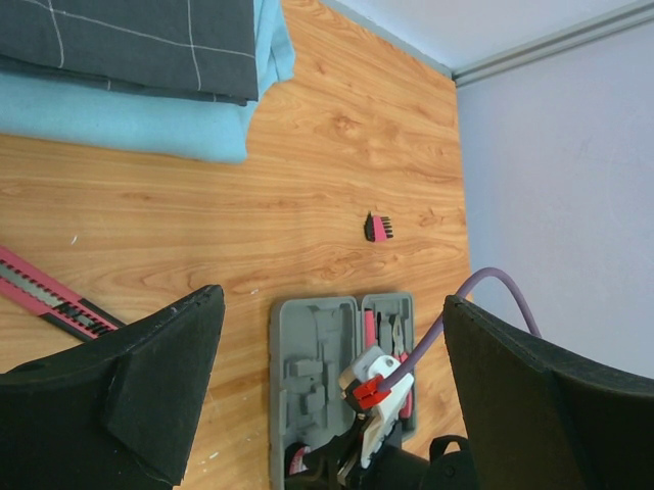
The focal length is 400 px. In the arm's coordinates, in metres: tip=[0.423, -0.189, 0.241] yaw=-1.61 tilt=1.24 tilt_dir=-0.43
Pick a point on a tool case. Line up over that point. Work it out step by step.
Tool case: at (317, 334)
Where the gripper would land: (112, 306)
Offset right in the picture: about 0.218 m
Offset up in the picture: about -0.019 m
Picture right, in the arm's axes = (cos(yaw), sin(yaw)) = (cos(-1.61), sin(-1.61)) = (-0.039, -0.999)
Picture up, in the arm's axes = (-sin(yaw), cos(yaw)) = (0.999, -0.039)
Move = offset right * picture right + offset up * picture up = 0.218 * (-0.039, -0.999) + (-0.019) * (0.999, -0.039) = (-0.027, -0.217) m
Target = tip + move = (0.423, -0.189) + (-0.027, -0.217) = (0.396, -0.406) m
Distance to move = sqrt((-0.027)^2 + (-0.217)^2) = 0.219 m
Already lined up (within 0.02 m)? 0.219 >= 0.02, so no
